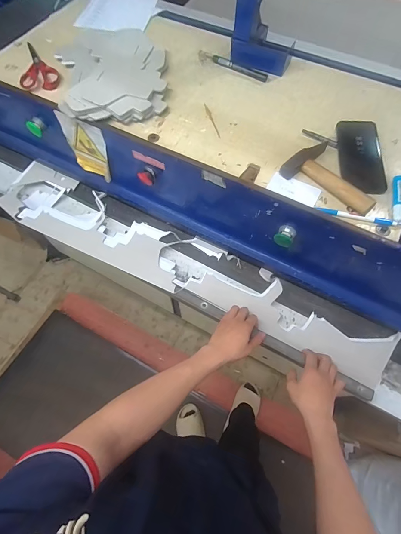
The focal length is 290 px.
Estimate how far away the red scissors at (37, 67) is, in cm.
69.4
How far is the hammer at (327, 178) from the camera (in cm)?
53.9
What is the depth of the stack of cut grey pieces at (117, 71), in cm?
66.8
